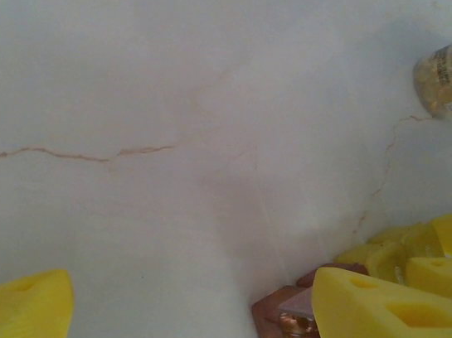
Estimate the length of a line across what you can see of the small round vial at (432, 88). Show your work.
Actual size ~ 4.6 cm
Endpoints: (432, 53), (432, 116)
Size in pixels = 116 - 53 = 63 px
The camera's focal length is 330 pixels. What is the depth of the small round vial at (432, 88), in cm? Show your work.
Distance from the camera = focal length * actual size / size in pixels = 330 * 4.6 / 63 = 24.1 cm
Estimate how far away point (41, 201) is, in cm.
12.1
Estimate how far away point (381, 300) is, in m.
0.070
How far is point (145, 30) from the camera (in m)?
0.155
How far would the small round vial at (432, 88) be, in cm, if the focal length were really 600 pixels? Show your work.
Distance from the camera = focal length * actual size / size in pixels = 600 * 4.6 / 63 = 43.8 cm
